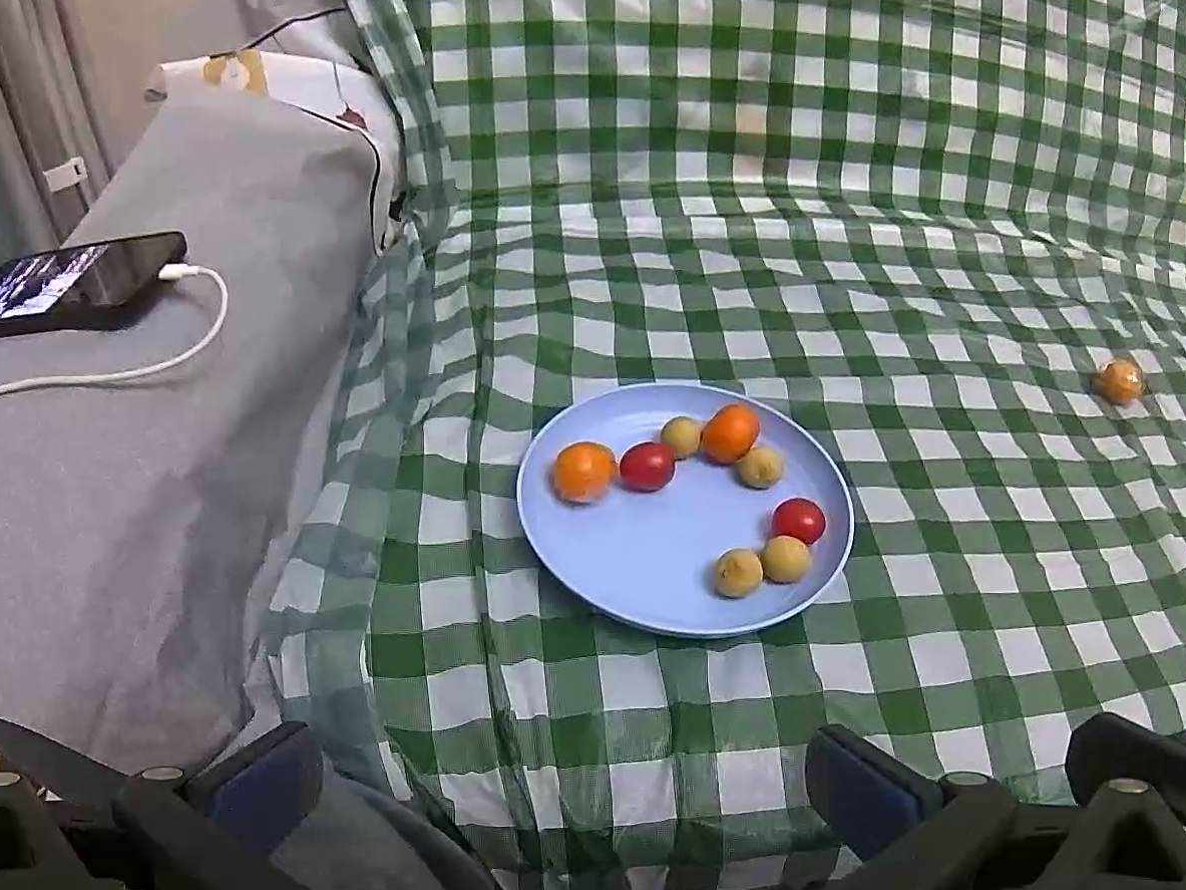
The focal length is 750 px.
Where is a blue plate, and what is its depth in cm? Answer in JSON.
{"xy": [631, 552], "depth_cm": 42.3}
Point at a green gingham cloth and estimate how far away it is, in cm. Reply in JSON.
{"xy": [870, 158], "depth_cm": 67.2}
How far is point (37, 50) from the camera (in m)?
0.583
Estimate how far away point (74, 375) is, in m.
0.294
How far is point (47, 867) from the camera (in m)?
0.062
